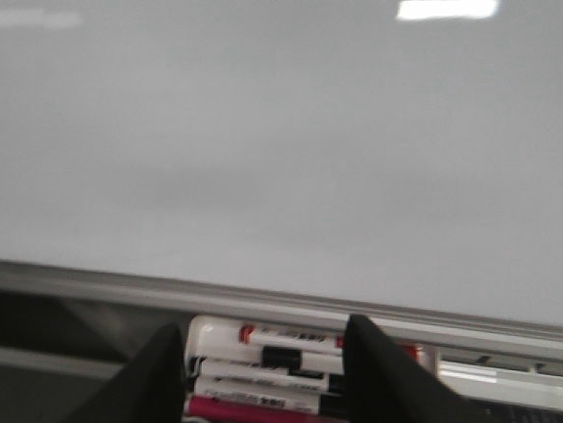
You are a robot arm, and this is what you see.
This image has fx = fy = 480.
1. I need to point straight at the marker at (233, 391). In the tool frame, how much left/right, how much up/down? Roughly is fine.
Left 2 cm, then down 19 cm.
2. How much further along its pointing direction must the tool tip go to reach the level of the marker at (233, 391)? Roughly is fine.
21 cm.
